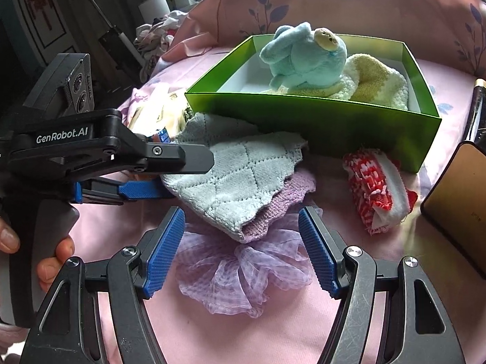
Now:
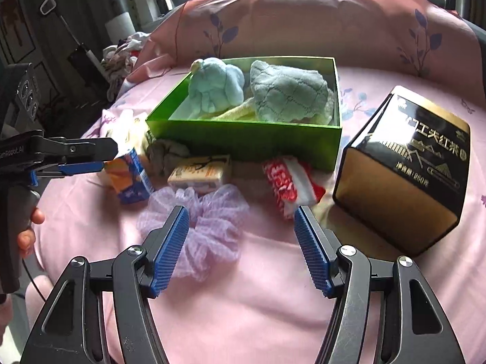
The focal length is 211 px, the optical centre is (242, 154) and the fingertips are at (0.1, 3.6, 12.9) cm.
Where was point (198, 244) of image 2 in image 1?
[257, 267]
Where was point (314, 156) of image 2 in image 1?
[397, 152]
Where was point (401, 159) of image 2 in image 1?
out of view
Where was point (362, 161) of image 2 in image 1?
[475, 162]
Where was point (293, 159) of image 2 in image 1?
[382, 154]
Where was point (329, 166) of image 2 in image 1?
[412, 167]
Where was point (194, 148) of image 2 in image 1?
[248, 131]
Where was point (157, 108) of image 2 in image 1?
[200, 81]
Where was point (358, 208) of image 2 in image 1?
[447, 221]
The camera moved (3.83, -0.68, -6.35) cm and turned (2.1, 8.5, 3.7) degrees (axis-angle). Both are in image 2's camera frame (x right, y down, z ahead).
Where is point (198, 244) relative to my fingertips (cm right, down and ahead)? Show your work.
Match in image 1: (257, 267)
Lens distortion: too large to triangulate
Depth by eye ≈ 17.8 cm
Right of the camera ≈ -4.0 cm
Down from the camera ≈ 8.2 cm
Offset = (right, down, depth) − fingertips = (-4.0, 8.2, 17.8) − (0.1, 3.6, 12.9) = (-4.1, 4.6, 4.9) cm
Between the fingers? no
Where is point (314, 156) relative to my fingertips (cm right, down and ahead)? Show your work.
Match in image 1: (397, 152)
Lens distortion: too large to triangulate
Depth by eye ≈ 23.8 cm
Right of the camera ≈ 8.5 cm
Down from the camera ≈ 0.2 cm
Offset = (right, down, depth) − fingertips = (8.5, 0.2, 23.8) − (0.1, 3.6, 12.9) = (8.4, -3.4, 10.9) cm
Between the fingers? no
